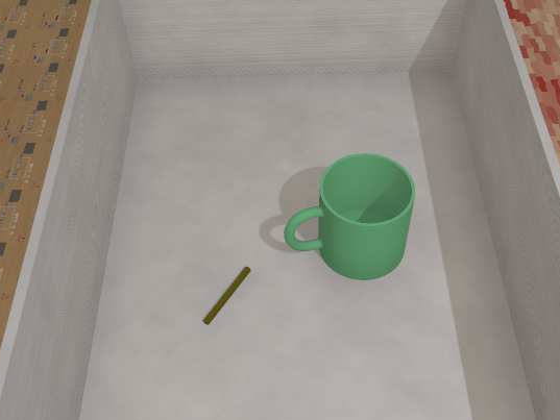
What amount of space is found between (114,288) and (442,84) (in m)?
0.45

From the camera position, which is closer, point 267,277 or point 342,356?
point 342,356

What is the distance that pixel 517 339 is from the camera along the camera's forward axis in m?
0.65

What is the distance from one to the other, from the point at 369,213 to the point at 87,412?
1.089 ft

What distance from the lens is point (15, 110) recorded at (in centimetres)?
182.3

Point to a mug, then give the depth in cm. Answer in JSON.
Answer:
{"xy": [362, 201], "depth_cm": 72.8}

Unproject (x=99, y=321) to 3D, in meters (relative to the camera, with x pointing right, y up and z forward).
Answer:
(-0.169, -0.105, 0.670)

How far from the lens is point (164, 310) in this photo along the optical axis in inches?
26.62

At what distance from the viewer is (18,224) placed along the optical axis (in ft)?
5.23

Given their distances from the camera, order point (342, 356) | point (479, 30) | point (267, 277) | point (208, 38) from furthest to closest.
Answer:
point (208, 38), point (479, 30), point (267, 277), point (342, 356)

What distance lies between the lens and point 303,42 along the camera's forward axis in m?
0.84

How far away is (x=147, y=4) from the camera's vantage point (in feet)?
2.60

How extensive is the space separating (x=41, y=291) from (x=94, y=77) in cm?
24.3

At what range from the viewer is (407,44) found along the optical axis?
0.84m

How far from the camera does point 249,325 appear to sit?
0.66m

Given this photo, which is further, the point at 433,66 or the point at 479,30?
the point at 433,66

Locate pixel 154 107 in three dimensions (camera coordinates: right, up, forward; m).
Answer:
(-0.149, 0.121, 0.848)

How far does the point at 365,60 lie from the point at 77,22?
55.74 inches
